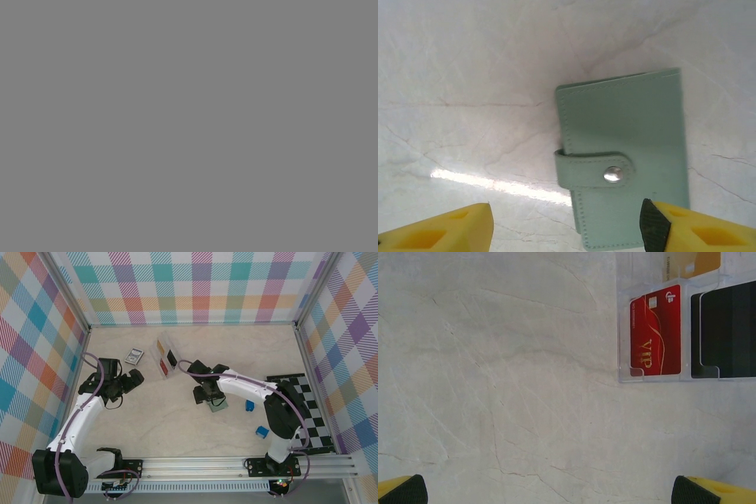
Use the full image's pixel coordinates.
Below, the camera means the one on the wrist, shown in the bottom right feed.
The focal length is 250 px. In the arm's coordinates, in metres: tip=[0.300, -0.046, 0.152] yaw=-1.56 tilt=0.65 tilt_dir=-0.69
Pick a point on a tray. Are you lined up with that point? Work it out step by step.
Tray: pixel (685, 328)
Going straight down, the gripper lands at: (477, 439)
Error right in the image ~ 0.187 m
Error up in the image ~ 0.102 m
Image right, in the arm's axes = (cos(yaw), sin(yaw)) = (cos(-1.56), sin(-1.56)) = (0.011, -1.000)
Image up, in the arm's axes = (-sin(yaw), cos(yaw)) = (1.000, 0.011)
Move = error right * image right + error up * image up = 0.187 * (0.011, -1.000) + 0.102 * (1.000, 0.011) = (0.104, -0.186) m
Goal = tip + move = (0.300, -0.046) + (0.104, -0.186) = (0.404, -0.232) m
Length of the move = sqrt(0.104**2 + (-0.186)**2) = 0.213 m
Lined up (within 0.02 m)? 0.213 >= 0.02, so no
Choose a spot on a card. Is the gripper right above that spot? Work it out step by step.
Card: pixel (656, 338)
Going straight down, the gripper lands at: (477, 439)
Error right in the image ~ 0.170 m
Error up in the image ~ 0.094 m
Image right, in the arm's axes = (cos(yaw), sin(yaw)) = (cos(-1.56), sin(-1.56)) = (0.011, -1.000)
Image up, in the arm's axes = (-sin(yaw), cos(yaw)) = (1.000, 0.011)
Move = error right * image right + error up * image up = 0.170 * (0.011, -1.000) + 0.094 * (1.000, 0.011) = (0.096, -0.169) m
Goal = tip + move = (0.300, -0.046) + (0.096, -0.169) = (0.396, -0.215) m
Length of the move = sqrt(0.096**2 + (-0.169)**2) = 0.194 m
Lined up (within 0.02 m)? 0.194 >= 0.02, so no
